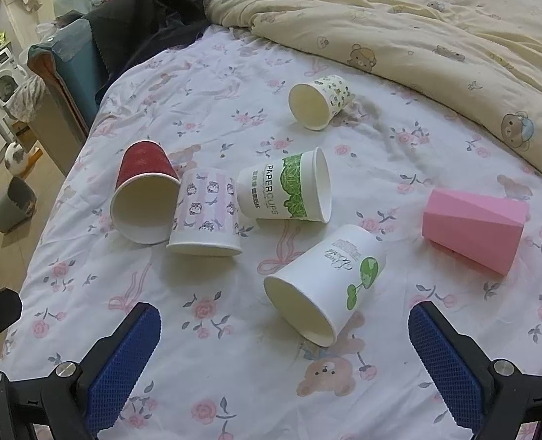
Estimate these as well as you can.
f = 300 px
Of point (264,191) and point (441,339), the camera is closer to point (441,339).
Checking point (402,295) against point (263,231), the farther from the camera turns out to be point (263,231).
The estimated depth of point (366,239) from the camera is 231mm.
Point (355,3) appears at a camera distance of 597mm.
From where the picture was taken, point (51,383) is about 58mm away.
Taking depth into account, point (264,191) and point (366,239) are 107mm apart.
